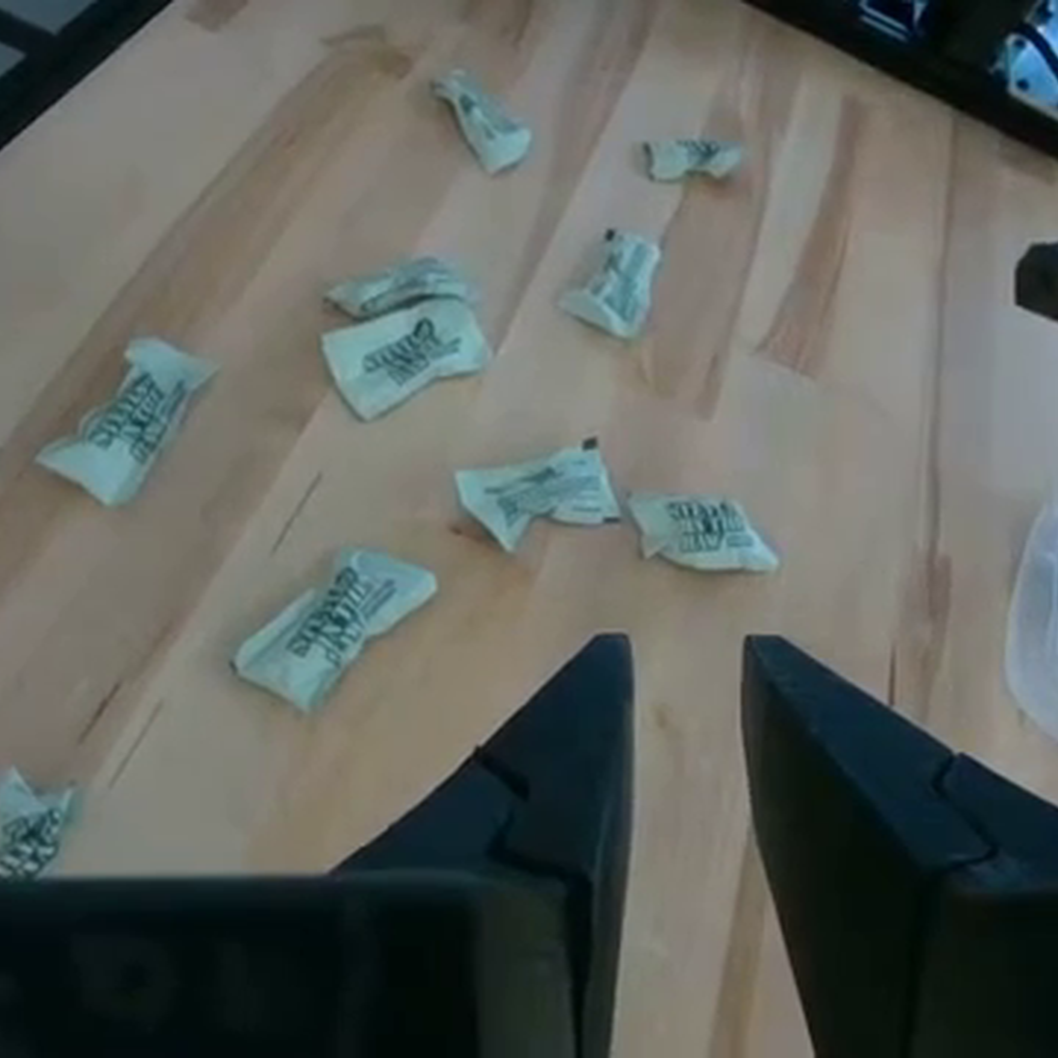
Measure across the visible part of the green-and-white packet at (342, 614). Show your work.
Actual size ≈ 5.4 cm
Endpoints: (265, 688), (399, 561)
Size in pixels = sqrt((399 - 265)^2 + (688 - 561)^2) = 185 px
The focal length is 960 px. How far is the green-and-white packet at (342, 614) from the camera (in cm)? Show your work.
Depth = focal length * actual size / size in pixels = 960 * 5.4 / 185 = 28.0 cm
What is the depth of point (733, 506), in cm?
34.8
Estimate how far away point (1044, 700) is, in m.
0.358
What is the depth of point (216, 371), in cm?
31.3
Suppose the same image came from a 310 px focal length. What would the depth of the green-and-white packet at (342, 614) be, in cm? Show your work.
Depth = focal length * actual size / size in pixels = 310 * 5.4 / 185 = 9.0 cm
